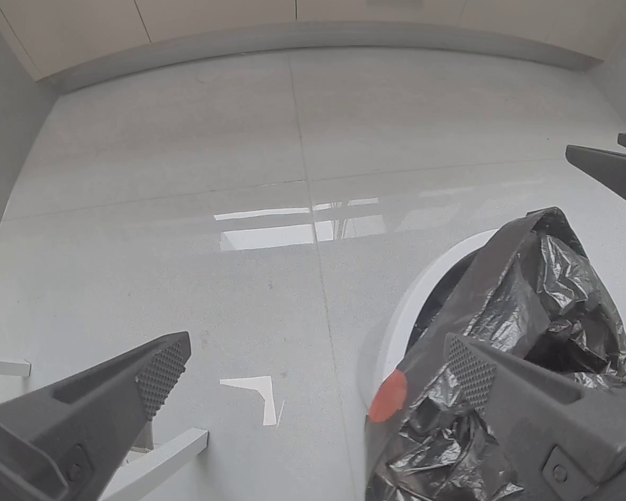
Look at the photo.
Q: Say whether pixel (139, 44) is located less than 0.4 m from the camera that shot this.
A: no
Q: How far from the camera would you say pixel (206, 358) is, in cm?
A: 38.8 cm
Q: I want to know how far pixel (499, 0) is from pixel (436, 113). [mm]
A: 405 mm
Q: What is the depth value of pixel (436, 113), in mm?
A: 563 mm
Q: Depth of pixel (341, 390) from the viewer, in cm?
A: 37.7 cm
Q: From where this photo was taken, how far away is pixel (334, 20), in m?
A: 0.526 m
